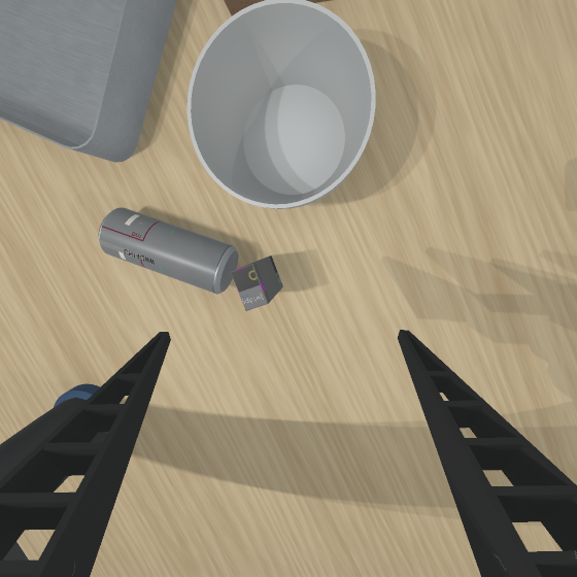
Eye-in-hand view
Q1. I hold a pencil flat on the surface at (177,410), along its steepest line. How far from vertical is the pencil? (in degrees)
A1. 90

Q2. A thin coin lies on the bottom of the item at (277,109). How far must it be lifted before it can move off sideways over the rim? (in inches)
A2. 3.4

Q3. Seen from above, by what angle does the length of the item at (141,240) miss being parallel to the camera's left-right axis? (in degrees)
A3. 18

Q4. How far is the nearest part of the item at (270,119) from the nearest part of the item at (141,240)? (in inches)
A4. 2.1

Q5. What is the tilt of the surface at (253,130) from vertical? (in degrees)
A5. 90

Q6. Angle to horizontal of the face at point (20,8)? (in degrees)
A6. 0

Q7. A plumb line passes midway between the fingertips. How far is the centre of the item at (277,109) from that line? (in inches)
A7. 5.1

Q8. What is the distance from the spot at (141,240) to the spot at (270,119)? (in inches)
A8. 6.9

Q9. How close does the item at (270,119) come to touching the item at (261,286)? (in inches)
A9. 1.9

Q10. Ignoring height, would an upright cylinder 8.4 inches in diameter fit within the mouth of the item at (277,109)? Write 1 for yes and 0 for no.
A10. 0

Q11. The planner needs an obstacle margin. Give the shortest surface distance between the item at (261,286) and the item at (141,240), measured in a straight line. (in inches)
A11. 0.6

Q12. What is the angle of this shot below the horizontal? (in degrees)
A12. 76

